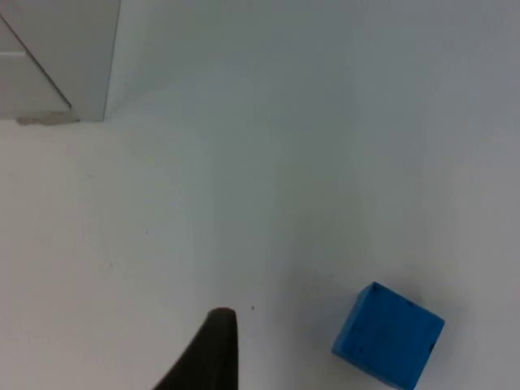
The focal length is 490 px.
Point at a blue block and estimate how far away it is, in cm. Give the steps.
Pixel: (388, 335)
Edges: (369, 374), (408, 299)
Size in the image = √((408 − 369)² + (374 − 299)²) = 85 px
Physical size ≈ 5.1 cm
Depth = focal length × physical size ÷ size in the image = 490 × 5.1 ÷ 85 = 29.4 cm
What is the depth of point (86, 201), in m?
0.395
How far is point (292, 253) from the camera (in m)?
0.376
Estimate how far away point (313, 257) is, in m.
0.375
